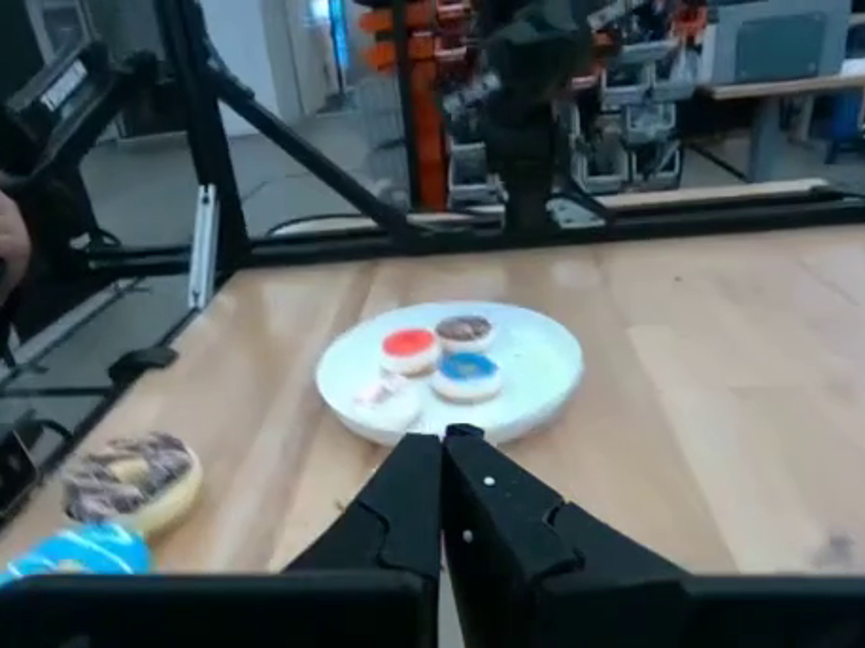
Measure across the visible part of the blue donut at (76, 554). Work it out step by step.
Real size ~ 6.8 cm
Edge pixels: (17, 558), (146, 545)
Apparent size = sqrt((146 - 17)**2 + (558 - 545)**2) = 130 px
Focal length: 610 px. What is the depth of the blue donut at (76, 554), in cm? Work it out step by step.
Depth = focal length * real size / apparent size = 610 * 6.8 / 130 = 31.9 cm
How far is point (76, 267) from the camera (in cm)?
82.9
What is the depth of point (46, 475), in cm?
43.0
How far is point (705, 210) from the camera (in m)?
0.694
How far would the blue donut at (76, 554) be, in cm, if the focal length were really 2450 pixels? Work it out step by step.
Depth = focal length * real size / apparent size = 2450 * 6.8 / 130 = 128.2 cm
